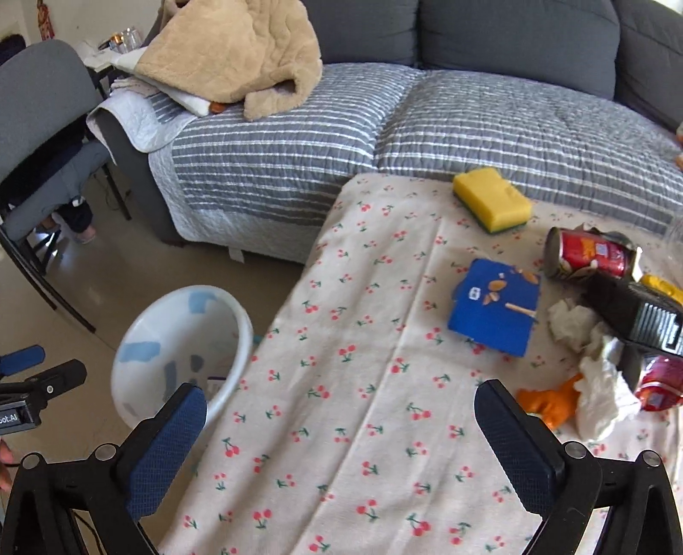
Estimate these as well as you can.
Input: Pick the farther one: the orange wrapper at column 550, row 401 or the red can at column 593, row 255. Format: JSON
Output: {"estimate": "red can"}
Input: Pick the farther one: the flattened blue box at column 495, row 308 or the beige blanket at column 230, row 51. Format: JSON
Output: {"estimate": "beige blanket"}
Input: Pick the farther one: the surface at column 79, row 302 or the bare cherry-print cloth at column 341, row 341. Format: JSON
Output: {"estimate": "surface at column 79, row 302"}
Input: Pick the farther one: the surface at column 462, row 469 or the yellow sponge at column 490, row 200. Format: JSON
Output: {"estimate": "yellow sponge at column 490, row 200"}
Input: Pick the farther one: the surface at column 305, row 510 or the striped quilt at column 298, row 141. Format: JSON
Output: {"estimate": "striped quilt at column 298, row 141"}
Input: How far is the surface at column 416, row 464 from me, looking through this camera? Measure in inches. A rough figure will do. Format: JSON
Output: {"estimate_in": 7}
